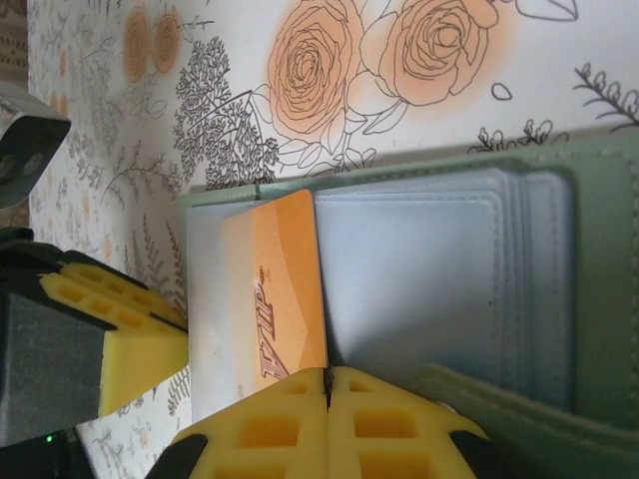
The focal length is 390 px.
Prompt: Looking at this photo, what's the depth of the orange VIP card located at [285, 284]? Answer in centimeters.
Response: From the viewpoint of this photo, the orange VIP card located at [285, 284] is 11.4 cm away.

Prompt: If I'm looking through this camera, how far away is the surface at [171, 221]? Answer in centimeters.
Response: Looking through the camera, the surface at [171, 221] is about 18.7 cm away.

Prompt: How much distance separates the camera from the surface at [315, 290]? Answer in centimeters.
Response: From the lens, the surface at [315, 290] is about 10.5 cm away.

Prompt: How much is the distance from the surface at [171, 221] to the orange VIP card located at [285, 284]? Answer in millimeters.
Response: As the crow flies, the surface at [171, 221] to the orange VIP card located at [285, 284] is 99 mm.

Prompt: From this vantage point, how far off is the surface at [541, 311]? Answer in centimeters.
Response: The depth of the surface at [541, 311] is 7.0 cm.

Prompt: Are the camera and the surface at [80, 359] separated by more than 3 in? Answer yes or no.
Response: yes

